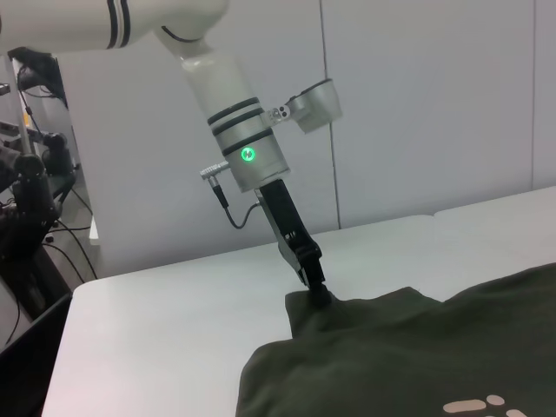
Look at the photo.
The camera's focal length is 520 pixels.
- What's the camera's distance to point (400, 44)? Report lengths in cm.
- That's 87.2 centimeters.
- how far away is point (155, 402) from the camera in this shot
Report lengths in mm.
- 505 millimeters, roughly.
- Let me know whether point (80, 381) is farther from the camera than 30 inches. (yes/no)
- no
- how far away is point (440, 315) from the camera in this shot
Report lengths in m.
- Roughly 0.569 meters from the viewpoint.
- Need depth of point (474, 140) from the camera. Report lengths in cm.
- I'd say 95.3 centimeters.
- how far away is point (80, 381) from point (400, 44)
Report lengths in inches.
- About 26.9 inches.
